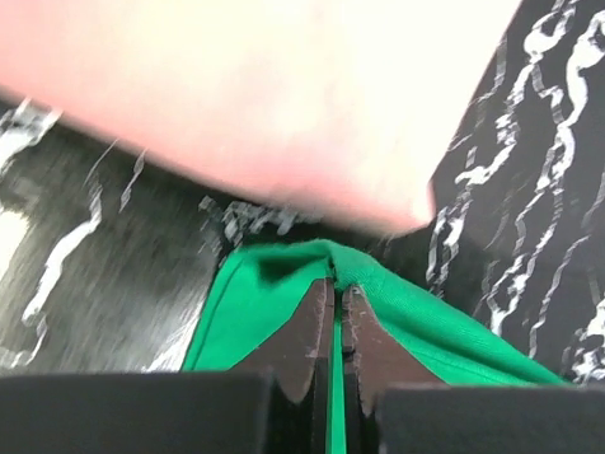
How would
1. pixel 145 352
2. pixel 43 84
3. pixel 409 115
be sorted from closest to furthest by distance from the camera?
pixel 43 84, pixel 409 115, pixel 145 352

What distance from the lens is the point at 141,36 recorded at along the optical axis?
0.191 metres

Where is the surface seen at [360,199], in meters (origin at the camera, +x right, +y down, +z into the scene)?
(0.026, -0.012, 0.220)

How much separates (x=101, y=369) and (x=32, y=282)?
5.0cm

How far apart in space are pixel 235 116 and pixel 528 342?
0.835ft

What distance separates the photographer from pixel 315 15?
0.204 m

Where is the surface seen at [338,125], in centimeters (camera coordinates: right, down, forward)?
(1.6, -4.3, 21.2)

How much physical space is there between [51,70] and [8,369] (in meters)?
0.132

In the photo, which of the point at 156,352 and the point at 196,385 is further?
the point at 156,352

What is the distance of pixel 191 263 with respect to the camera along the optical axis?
250mm

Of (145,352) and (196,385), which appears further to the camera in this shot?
(145,352)

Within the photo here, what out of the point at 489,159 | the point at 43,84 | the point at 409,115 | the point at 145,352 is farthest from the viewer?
the point at 489,159

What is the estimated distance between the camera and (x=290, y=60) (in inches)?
8.03

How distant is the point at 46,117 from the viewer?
0.225 meters

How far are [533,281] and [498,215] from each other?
5.6 cm

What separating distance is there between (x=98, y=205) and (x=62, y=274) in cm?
3.5

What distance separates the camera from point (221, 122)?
203 mm

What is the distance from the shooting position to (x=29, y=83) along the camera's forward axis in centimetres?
19.0

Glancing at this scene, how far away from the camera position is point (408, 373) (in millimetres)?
80

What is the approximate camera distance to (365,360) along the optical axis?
8.6 cm

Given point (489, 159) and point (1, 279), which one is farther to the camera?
point (489, 159)

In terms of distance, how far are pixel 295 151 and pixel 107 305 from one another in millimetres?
115

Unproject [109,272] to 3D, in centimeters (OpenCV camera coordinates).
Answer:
(-8.9, 2.1, 23.8)
